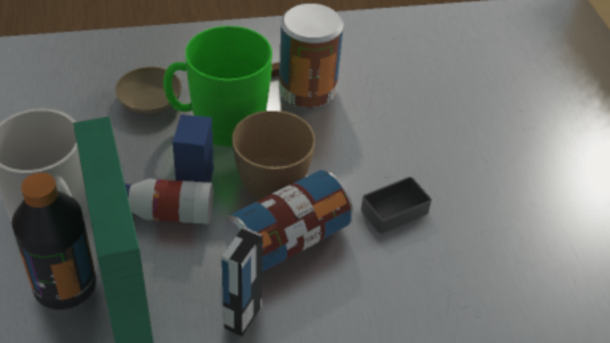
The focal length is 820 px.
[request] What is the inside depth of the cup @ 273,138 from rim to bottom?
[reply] approximately 6 cm
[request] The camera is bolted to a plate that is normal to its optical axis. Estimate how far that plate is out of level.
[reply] approximately 43 deg
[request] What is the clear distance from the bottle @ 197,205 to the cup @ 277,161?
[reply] approximately 3 cm
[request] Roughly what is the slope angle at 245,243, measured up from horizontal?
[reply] approximately 1 deg
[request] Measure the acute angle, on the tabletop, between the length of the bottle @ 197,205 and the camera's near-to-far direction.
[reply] approximately 89 deg
